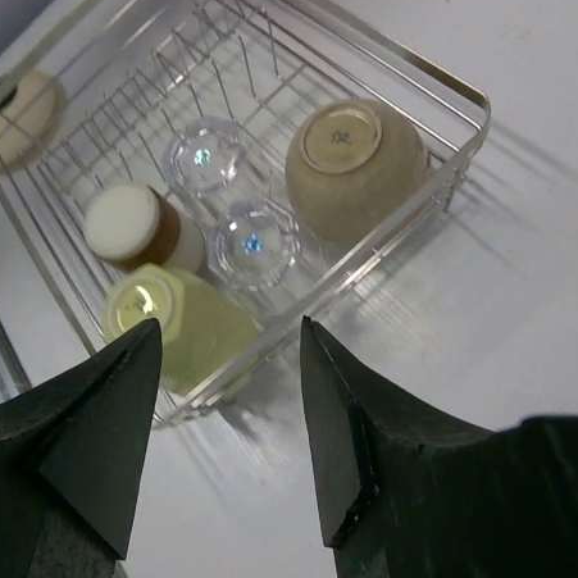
What forward distance along the gripper's pointing direction separates the fingertips from the rack near (250, 181)? Reply in plain English.
Answer: Along the gripper's pointing direction, the rack near (250, 181) lies ahead of the fingertips by 0.209 m.
By how much, and which way, is the rack near (250, 181) off to the side of the gripper? Reply in plain English.
Answer: With respect to the gripper tips, the lateral displacement of the rack near (250, 181) is 0.006 m to the right.
